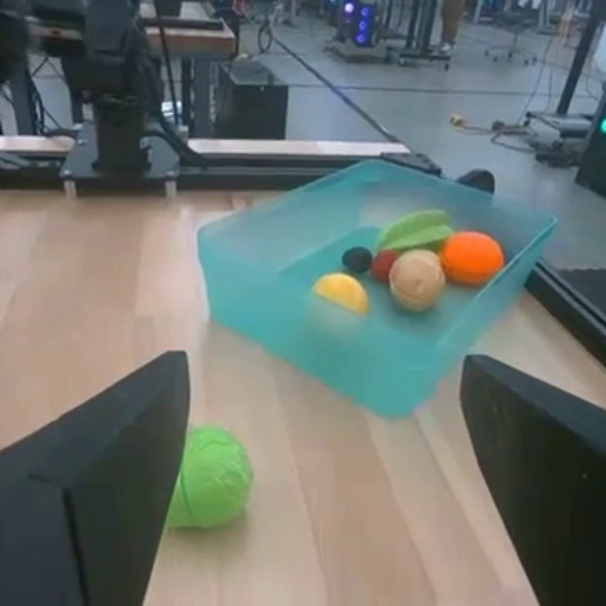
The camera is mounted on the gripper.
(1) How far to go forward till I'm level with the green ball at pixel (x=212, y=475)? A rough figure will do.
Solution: Around 113 mm.
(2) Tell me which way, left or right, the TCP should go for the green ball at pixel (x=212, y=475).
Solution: Left.
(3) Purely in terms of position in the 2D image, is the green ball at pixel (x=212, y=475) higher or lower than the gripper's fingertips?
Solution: Lower.
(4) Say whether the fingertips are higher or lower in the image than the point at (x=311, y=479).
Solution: Higher.
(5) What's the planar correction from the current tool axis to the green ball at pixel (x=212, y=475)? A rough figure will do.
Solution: 39 mm left / 111 mm down.
